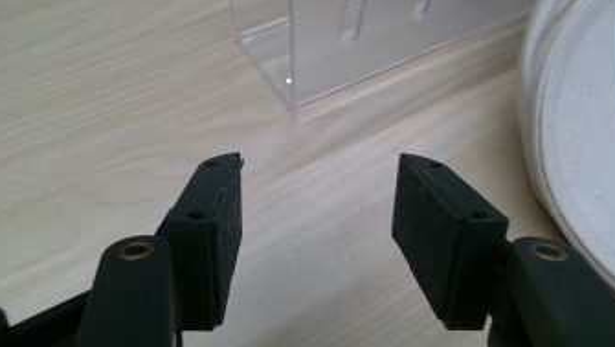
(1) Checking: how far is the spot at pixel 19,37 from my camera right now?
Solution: 21.9 centimeters
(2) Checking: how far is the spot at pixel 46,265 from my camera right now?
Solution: 14.2 centimeters
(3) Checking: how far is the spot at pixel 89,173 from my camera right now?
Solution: 16.7 centimeters
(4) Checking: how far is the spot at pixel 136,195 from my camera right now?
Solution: 16.1 centimeters
